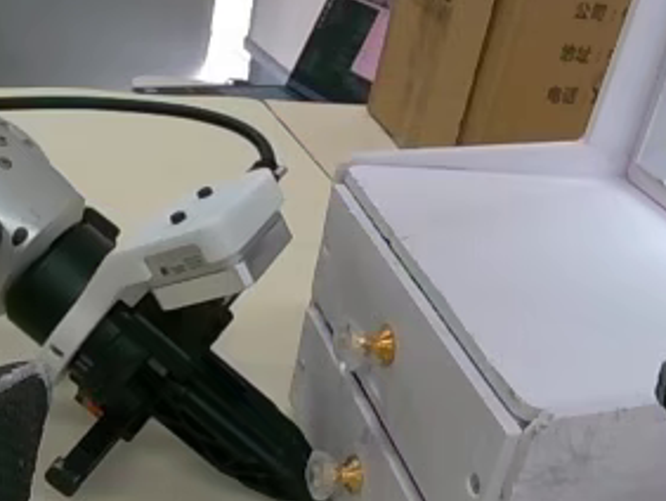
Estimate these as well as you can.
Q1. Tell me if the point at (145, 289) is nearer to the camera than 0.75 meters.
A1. Yep.

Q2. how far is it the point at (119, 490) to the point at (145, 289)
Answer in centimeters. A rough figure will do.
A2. That's roughly 9 centimeters.

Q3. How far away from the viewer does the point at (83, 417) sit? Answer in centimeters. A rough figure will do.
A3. Somewhere near 37 centimeters.

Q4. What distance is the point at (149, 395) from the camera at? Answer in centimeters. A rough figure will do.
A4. Roughly 33 centimeters from the viewpoint.

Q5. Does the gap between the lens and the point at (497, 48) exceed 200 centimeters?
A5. Nope.

